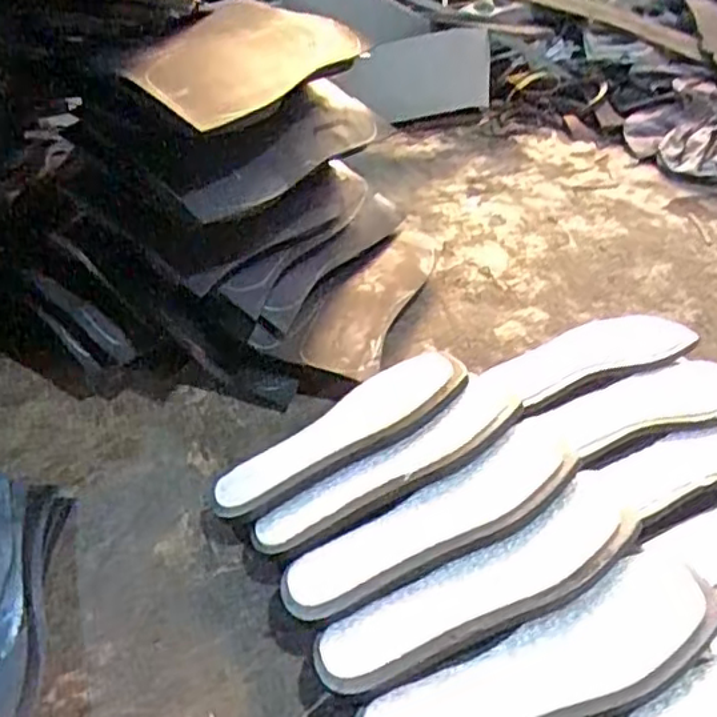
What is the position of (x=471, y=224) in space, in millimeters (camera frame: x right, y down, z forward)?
(145, -173, 961)

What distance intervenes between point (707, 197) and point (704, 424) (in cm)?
50.0

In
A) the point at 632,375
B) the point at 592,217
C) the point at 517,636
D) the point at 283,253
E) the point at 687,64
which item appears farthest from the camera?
the point at 687,64

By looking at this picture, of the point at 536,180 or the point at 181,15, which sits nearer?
the point at 181,15

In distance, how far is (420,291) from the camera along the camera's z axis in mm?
809

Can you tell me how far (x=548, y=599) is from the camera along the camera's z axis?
0.466 meters

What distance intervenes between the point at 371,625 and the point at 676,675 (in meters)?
0.186

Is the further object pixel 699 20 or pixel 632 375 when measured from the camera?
pixel 699 20

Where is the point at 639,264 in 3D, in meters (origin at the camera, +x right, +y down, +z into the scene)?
(0.328, -0.110, 0.872)

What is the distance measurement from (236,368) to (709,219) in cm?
62.7

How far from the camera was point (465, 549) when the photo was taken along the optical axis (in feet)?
1.657

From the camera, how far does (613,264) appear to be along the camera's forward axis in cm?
87.3

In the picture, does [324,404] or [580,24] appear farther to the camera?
[580,24]

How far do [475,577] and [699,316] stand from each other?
1.494 ft

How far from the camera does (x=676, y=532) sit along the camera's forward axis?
50.9 cm

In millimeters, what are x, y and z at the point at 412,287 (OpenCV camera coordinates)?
(59, -77, 808)

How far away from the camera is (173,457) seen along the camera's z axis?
2.155ft

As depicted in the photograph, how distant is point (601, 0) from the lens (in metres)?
1.363

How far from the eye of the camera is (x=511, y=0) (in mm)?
1382

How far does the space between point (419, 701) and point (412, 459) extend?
0.575ft

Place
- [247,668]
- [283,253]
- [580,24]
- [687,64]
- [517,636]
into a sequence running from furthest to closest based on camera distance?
[580,24] > [687,64] > [283,253] > [247,668] > [517,636]

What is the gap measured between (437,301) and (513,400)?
0.241 metres

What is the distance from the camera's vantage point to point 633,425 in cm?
59.5
